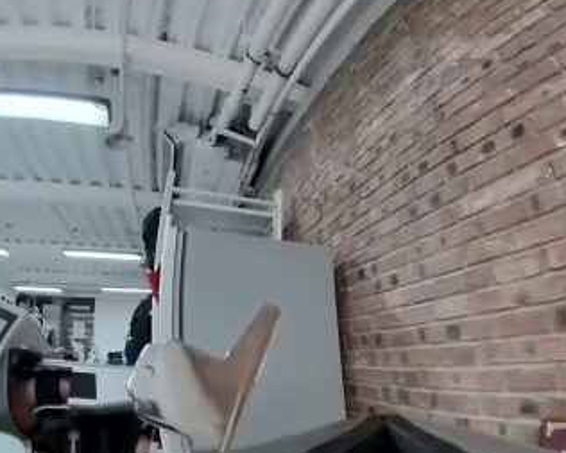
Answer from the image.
camera to the spot at pixel (151, 410) distance pls
In cm, please.
Approx. 15.9 centimetres.
The spot at pixel (505, 414) is how far from the camera? In cm, please.
Approx. 32.9 centimetres.
Depth-wise, which is further back, the spot at pixel (242, 385) or the spot at pixel (326, 375)?
The spot at pixel (326, 375).
